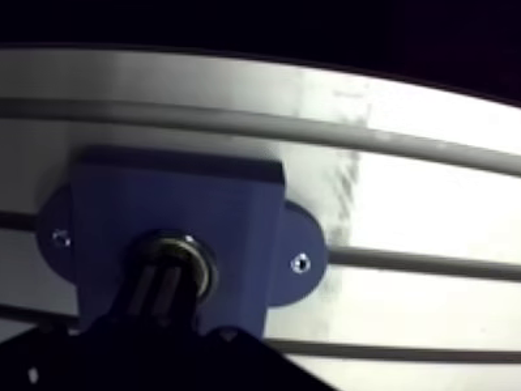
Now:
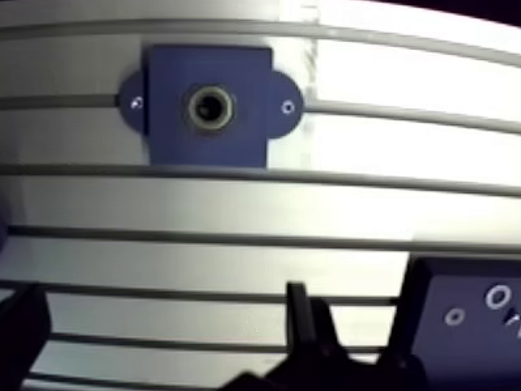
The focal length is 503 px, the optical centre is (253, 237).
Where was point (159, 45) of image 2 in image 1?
[97, 148]
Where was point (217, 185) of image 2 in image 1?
hidden
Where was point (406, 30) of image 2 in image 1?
[499, 144]
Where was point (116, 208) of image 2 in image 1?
hidden
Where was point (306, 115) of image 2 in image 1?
[329, 269]
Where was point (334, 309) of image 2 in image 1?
out of view
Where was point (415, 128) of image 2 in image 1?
[485, 288]
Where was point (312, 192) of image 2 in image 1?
[325, 368]
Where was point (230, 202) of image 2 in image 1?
hidden
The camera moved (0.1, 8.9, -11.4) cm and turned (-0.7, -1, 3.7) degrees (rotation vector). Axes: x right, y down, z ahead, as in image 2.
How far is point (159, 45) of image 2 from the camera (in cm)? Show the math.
Match in image 1: (97, 148)
Lens distortion: too large to triangulate
Depth by eye: about 29.3 cm
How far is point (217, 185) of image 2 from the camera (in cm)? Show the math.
Match in image 1: hidden, so can't triangulate
Depth by eye: about 34.5 cm
